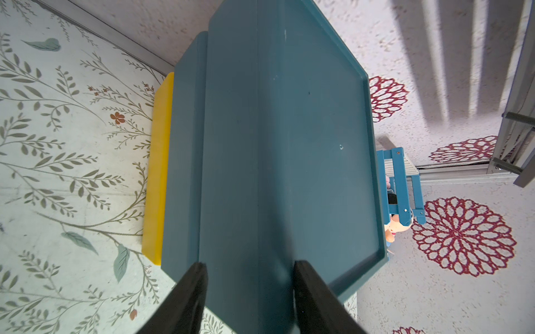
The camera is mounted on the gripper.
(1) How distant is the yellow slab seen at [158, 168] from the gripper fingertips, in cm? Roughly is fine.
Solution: 16 cm
